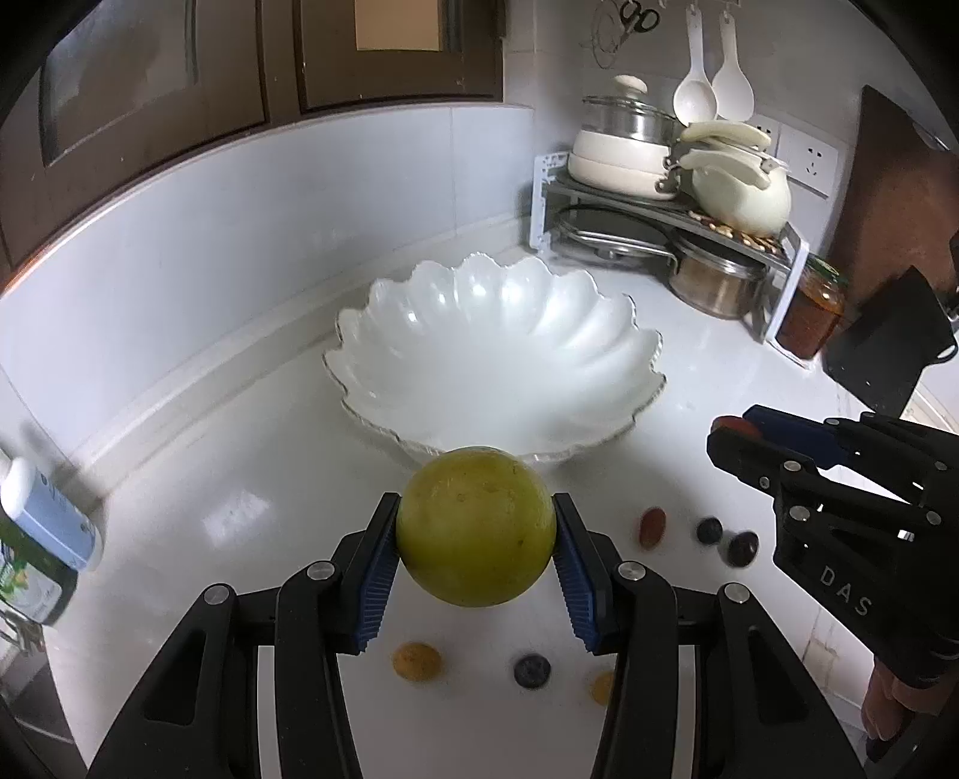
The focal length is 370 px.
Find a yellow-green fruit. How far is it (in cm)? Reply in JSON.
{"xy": [478, 520], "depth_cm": 8.7}
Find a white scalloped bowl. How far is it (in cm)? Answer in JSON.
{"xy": [521, 361], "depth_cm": 36.1}
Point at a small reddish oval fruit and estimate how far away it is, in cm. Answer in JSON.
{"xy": [654, 520], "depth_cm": 23.1}
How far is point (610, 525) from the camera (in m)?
0.245
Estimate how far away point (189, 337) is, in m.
0.285
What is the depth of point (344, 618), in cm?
6.3
